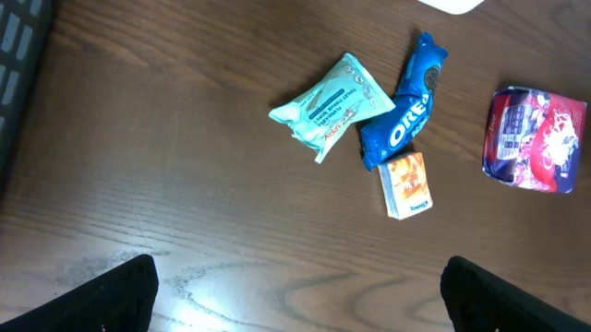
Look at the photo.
Can the hand, opened 3 centimeters, get around the orange box? Answer: no
